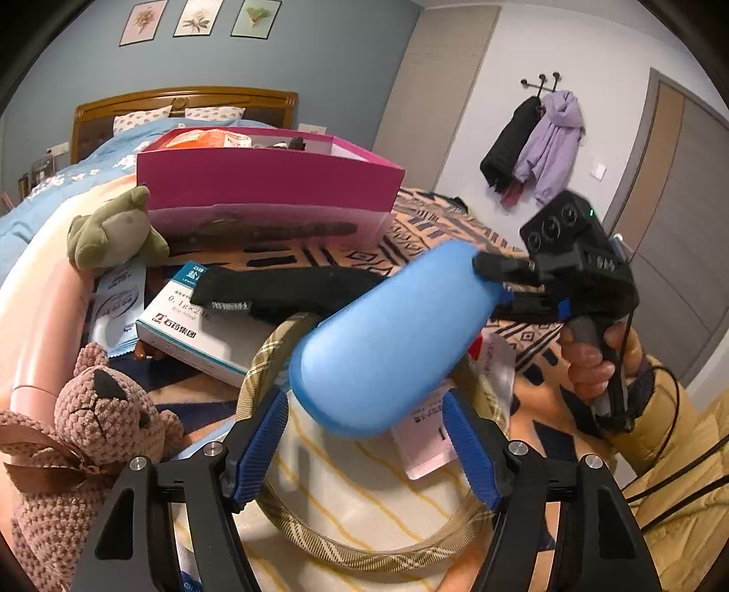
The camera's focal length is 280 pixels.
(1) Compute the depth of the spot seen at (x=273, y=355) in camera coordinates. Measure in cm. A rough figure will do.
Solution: 13
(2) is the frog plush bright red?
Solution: no, it's green
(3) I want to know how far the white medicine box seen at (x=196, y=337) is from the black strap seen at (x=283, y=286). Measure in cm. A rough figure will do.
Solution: 6
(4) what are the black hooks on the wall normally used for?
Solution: they're for hanging up things like coats and jackets.
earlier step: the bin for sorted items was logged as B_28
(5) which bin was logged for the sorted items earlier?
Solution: bin B_28
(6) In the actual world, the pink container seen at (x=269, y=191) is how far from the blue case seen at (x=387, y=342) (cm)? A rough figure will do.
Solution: 21
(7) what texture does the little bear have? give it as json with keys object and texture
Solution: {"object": "bear", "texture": "chunky knit or crochet"}
